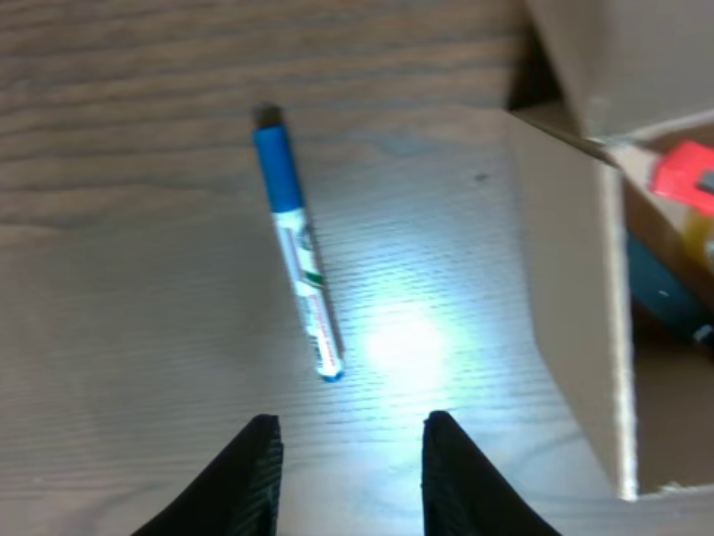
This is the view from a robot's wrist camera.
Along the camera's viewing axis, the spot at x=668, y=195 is 21 centimeters out.
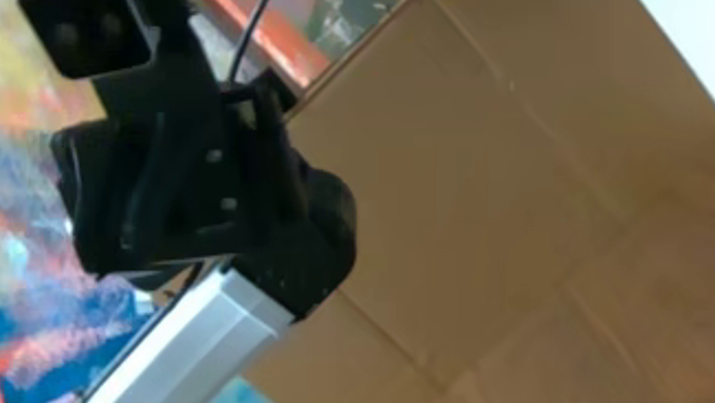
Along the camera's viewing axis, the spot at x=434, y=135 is 104 centimeters out.
